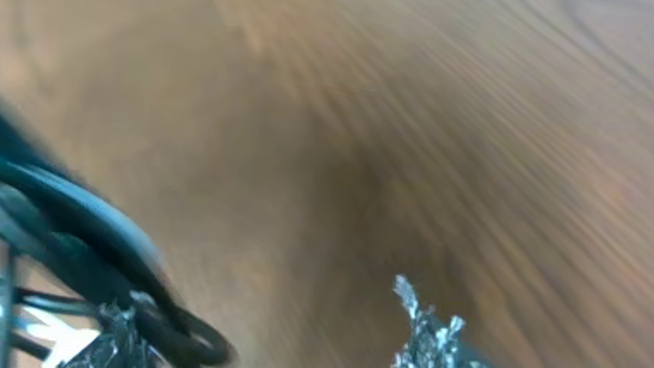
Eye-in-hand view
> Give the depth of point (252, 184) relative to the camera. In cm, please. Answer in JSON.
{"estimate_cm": 40.1}
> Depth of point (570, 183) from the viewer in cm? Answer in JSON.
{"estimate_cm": 37.1}
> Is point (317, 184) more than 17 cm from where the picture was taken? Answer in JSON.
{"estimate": true}
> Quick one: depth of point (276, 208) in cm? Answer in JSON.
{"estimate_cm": 38.5}
